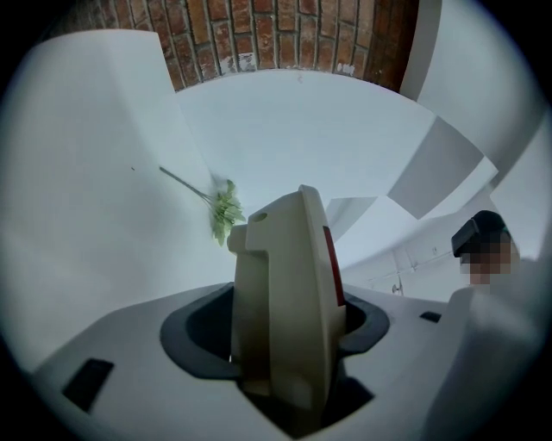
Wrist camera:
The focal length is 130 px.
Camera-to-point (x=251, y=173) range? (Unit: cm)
37.7 centimetres.
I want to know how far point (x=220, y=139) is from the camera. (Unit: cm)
27.9 centimetres.
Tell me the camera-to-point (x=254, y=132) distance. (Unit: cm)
26.9 centimetres.
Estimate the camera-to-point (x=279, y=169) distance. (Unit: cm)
36.5 centimetres.
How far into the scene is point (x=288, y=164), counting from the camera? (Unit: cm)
34.9 centimetres.
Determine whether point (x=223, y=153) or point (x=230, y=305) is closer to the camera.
Point (x=230, y=305).
